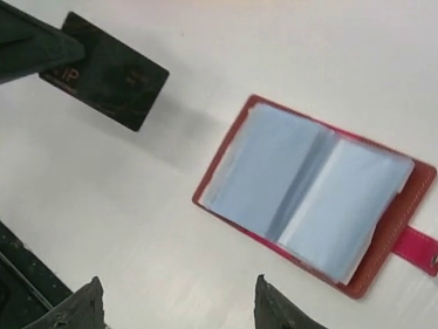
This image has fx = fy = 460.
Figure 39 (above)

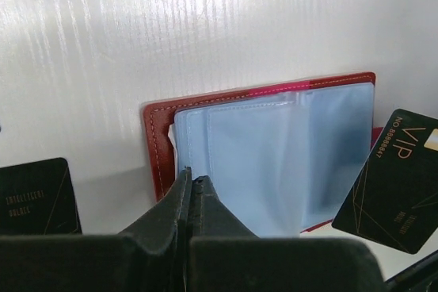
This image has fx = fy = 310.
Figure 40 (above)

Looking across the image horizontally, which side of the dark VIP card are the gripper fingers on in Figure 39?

right

